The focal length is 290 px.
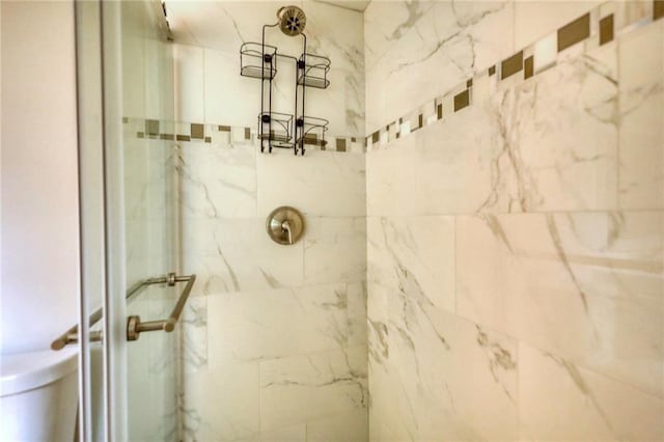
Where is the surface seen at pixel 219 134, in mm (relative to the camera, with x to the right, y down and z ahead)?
(-479, -369, 1243)

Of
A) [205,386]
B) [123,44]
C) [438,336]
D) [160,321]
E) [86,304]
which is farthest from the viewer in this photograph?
[205,386]

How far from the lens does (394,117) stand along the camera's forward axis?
48.4 inches

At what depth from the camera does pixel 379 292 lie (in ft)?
4.49

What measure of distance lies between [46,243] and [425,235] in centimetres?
146

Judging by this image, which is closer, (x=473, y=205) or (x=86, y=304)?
(x=86, y=304)

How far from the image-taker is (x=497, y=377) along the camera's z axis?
777 millimetres

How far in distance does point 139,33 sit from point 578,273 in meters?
1.14

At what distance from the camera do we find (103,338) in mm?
501

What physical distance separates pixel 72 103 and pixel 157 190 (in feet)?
2.15

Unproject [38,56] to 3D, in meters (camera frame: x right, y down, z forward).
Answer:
(-1.14, -0.64, 1.13)

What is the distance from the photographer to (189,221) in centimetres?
121

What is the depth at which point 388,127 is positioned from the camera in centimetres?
127

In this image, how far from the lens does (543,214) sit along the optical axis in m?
0.65

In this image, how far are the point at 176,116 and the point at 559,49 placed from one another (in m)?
1.25

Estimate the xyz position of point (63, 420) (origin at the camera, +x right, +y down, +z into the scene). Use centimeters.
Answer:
(-90, 67, 98)

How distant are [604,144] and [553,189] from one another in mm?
115

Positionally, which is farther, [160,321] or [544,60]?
[160,321]

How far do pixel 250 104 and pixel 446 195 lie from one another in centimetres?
92

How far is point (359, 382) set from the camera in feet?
4.78

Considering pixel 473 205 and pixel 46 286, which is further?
pixel 46 286

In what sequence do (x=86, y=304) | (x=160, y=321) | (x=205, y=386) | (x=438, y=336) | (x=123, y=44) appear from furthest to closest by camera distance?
(x=205, y=386) → (x=438, y=336) → (x=160, y=321) → (x=123, y=44) → (x=86, y=304)

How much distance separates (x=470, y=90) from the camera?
2.77 feet
